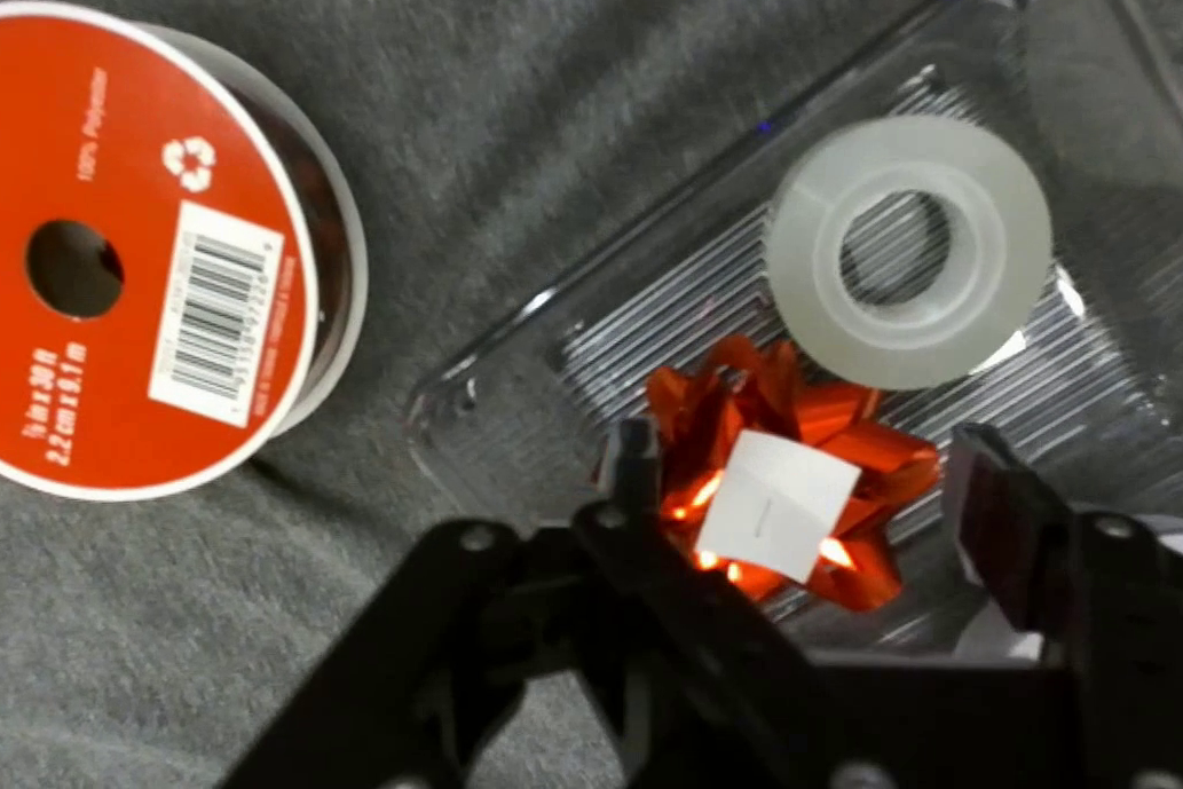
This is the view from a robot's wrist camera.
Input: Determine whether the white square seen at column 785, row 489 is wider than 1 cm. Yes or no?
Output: Yes
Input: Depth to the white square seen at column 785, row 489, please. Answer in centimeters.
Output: Roughly 16.5 cm.
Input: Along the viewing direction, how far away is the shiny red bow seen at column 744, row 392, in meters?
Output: It's 0.167 m away.
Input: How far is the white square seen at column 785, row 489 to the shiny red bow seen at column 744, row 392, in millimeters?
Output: approx 21 mm
